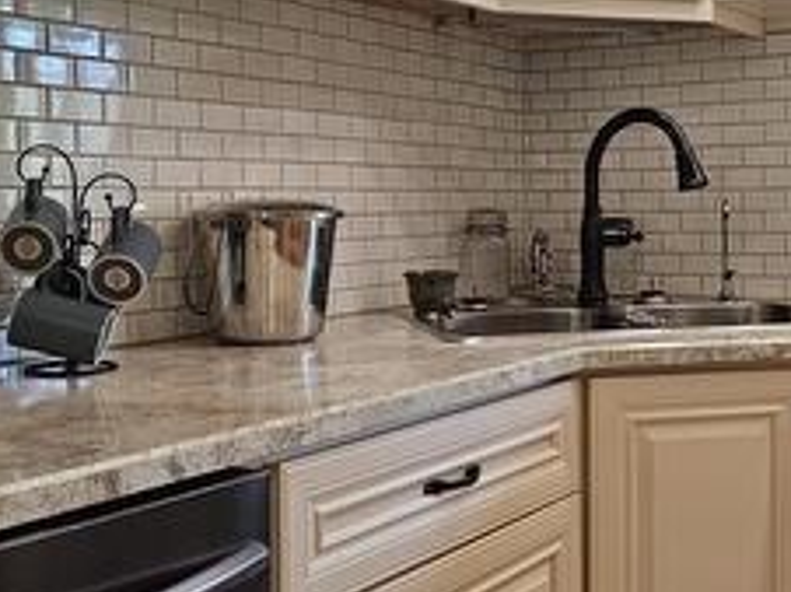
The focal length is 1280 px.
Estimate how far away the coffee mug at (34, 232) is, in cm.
163.9
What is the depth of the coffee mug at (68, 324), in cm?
157.5
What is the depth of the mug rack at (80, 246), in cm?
169.1
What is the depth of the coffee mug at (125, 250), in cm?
171.5
